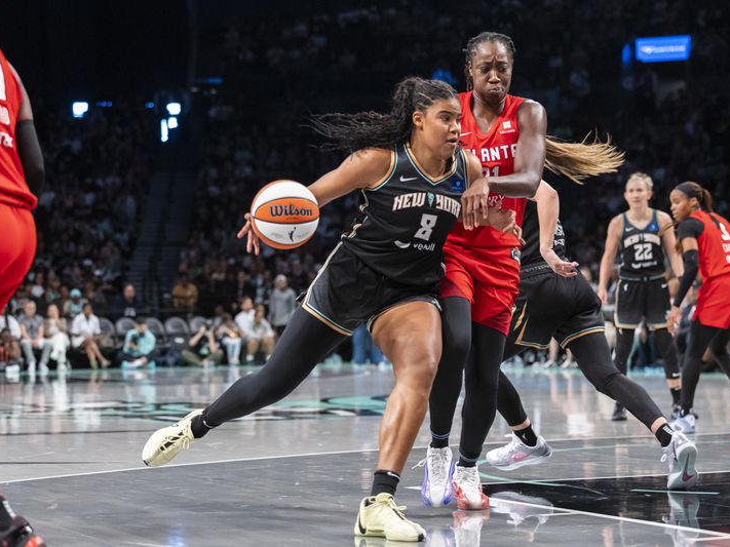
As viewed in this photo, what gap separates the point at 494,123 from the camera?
5.44m

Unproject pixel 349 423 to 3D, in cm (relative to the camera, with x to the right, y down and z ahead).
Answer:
(-13, 124, 908)

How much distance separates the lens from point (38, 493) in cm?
537

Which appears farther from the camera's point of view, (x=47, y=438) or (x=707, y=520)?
(x=47, y=438)

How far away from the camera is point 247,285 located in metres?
21.3

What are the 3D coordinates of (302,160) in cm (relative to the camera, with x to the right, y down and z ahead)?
(-150, -270, 2622)

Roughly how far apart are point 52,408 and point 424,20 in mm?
19900

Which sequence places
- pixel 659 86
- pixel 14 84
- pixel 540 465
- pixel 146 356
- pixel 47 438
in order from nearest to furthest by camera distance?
1. pixel 14 84
2. pixel 540 465
3. pixel 47 438
4. pixel 146 356
5. pixel 659 86

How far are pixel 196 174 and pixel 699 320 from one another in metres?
19.9

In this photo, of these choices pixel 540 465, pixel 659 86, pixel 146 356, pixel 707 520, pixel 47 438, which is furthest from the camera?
pixel 659 86

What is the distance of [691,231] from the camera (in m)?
8.63

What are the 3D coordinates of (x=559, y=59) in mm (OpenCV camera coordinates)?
(4628, -5118, 26103)

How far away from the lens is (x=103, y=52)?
2548 centimetres

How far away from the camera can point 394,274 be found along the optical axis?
4.75 meters

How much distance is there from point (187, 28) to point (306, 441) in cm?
2149

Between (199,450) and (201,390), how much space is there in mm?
5718

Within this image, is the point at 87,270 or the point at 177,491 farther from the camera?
the point at 87,270

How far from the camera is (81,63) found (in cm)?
2532

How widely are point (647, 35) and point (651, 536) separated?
2336 cm

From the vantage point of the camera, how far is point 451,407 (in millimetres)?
5203

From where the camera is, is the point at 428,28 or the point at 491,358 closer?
the point at 491,358

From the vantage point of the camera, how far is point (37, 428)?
28.3ft

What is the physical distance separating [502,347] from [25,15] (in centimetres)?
2159
